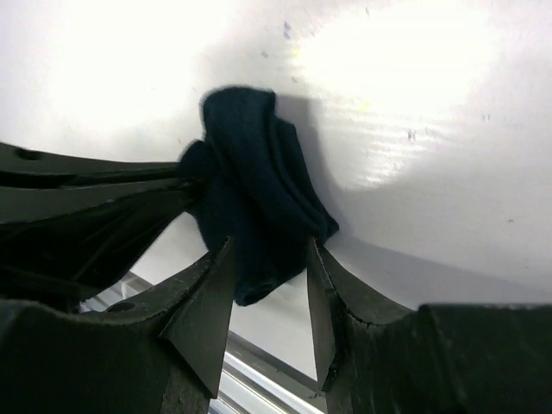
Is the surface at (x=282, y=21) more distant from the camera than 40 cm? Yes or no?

No.

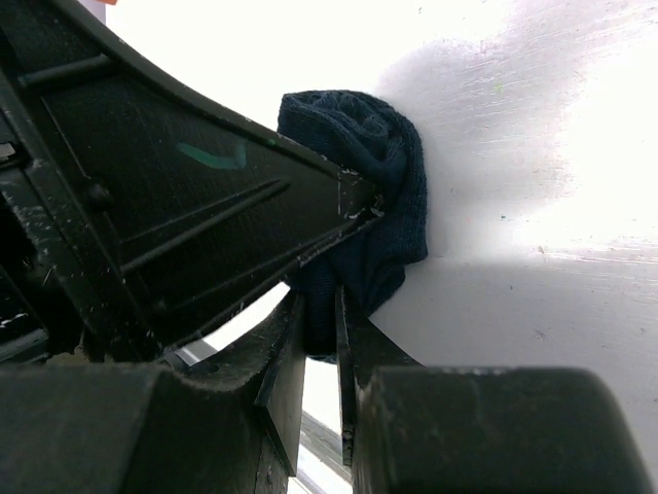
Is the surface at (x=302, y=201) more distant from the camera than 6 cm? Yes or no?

Yes.

